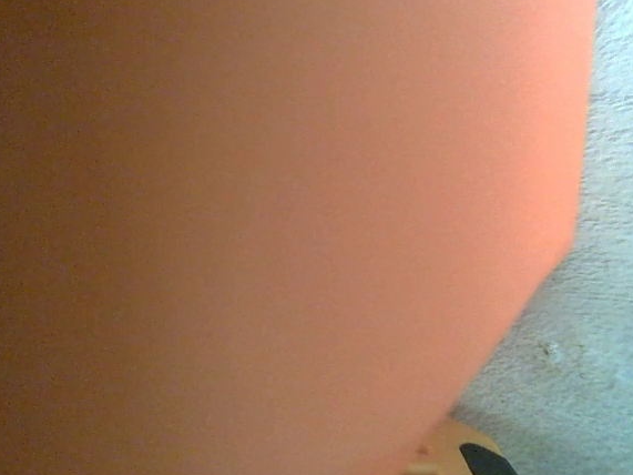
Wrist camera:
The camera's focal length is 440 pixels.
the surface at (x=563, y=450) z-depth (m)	0.06
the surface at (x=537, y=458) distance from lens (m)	0.07
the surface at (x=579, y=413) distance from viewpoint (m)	0.06
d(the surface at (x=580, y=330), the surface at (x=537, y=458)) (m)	0.02
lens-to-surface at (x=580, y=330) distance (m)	0.06
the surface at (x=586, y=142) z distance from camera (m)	0.06
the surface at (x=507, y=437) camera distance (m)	0.07
